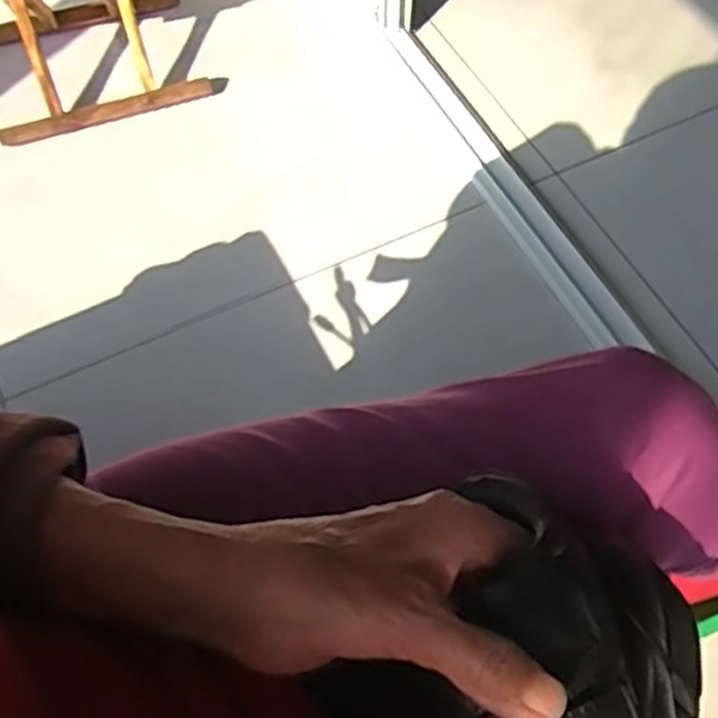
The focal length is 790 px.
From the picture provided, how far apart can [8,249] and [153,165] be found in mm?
239

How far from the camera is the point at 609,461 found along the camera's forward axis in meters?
0.37

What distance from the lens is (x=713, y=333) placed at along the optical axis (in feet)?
3.33

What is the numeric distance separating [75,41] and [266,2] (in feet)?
1.04

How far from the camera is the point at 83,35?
1.27 meters

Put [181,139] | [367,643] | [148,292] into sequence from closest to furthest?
[367,643]
[148,292]
[181,139]

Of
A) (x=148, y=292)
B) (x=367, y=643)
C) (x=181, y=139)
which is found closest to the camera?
(x=367, y=643)

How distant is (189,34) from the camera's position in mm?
1281

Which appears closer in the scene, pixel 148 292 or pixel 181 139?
pixel 148 292

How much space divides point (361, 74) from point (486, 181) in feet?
0.94

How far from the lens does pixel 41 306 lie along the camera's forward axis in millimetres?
1134

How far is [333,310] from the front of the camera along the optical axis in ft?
3.37

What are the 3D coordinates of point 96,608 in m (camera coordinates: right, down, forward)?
(-0.090, 0.085, 0.279)

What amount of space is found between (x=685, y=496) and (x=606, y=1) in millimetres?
1177

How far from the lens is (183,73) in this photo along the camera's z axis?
1.23 m

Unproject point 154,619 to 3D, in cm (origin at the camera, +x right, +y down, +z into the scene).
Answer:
(-7.0, 8.9, 28.0)

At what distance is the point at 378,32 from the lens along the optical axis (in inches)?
48.71

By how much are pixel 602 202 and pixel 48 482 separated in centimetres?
98.2

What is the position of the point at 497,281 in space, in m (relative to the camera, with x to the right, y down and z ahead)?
(0.182, -0.102, 1.036)

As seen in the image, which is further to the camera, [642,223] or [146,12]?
[146,12]

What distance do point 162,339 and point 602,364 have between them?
0.72m

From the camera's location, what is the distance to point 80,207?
1172 mm

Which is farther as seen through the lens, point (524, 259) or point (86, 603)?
point (524, 259)
